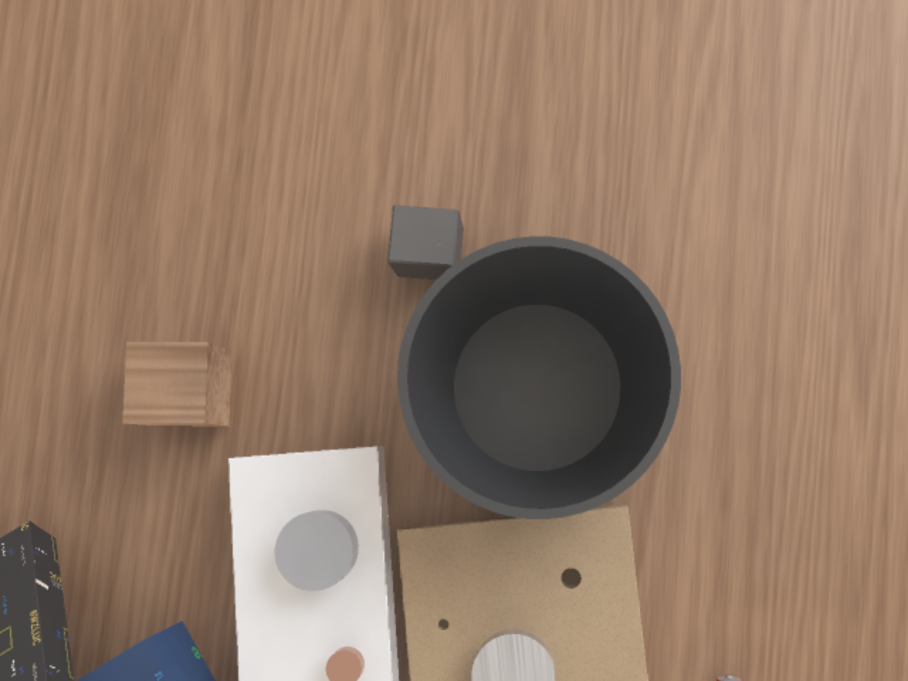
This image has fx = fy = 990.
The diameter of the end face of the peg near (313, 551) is 30 mm.
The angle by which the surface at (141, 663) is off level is 0°.
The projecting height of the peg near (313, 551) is 13 mm.
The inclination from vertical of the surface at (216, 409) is 0°.
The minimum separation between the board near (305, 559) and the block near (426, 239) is 72 mm.
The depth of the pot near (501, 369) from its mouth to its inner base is 60 mm.
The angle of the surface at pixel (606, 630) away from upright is 90°.
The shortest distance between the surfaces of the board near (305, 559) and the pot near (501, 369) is 24 mm.
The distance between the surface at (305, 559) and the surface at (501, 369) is 109 mm.
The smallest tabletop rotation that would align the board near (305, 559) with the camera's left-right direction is 86°.
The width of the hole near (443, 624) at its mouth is 4 mm.
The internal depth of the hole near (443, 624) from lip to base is 4 mm.
